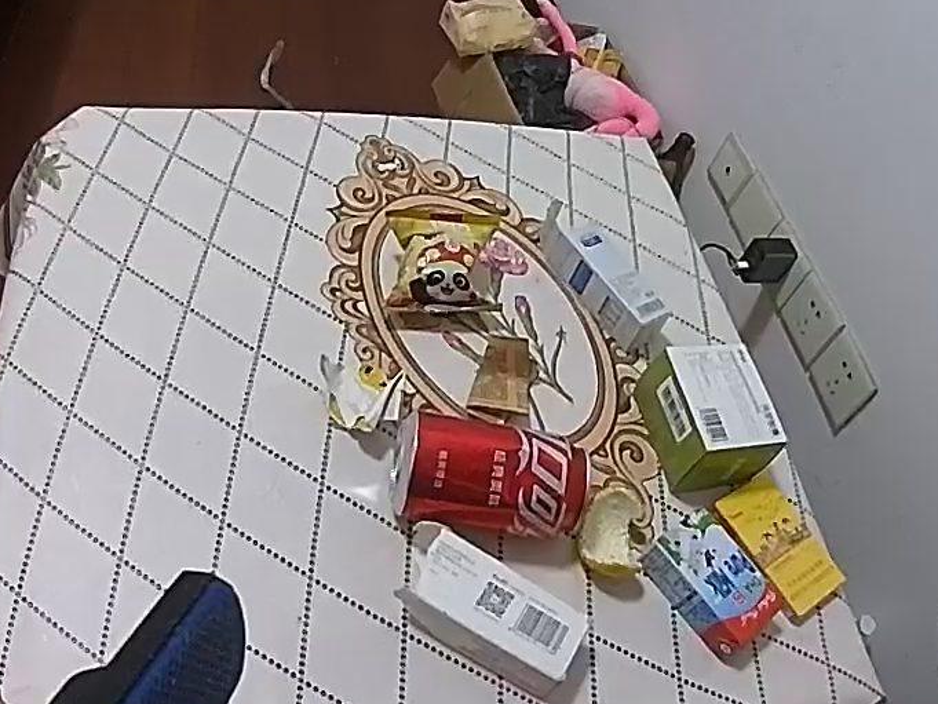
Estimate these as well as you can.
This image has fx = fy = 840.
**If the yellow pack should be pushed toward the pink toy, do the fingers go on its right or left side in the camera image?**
right

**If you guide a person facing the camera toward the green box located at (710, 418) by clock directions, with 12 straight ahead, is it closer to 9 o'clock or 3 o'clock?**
9 o'clock

